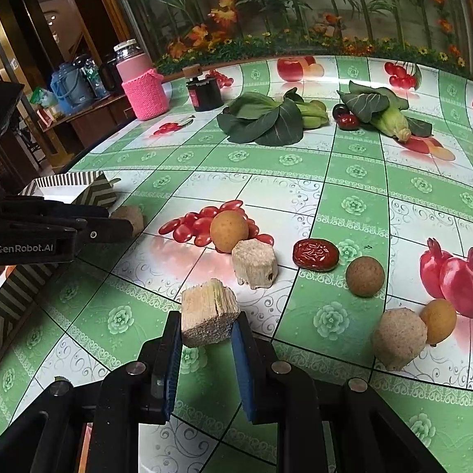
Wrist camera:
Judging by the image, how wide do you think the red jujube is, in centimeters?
Around 1.9 cm
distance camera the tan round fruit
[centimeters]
Around 15.9 cm
